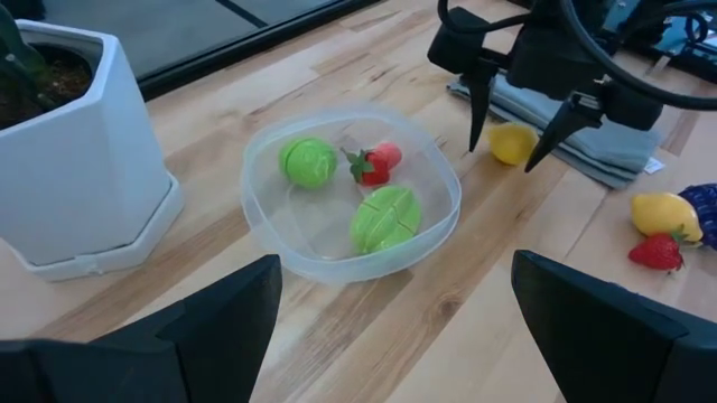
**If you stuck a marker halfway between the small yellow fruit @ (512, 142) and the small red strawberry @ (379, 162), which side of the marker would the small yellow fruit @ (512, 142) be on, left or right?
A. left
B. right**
B

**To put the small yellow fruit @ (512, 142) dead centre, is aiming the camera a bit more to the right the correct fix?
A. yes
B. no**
A

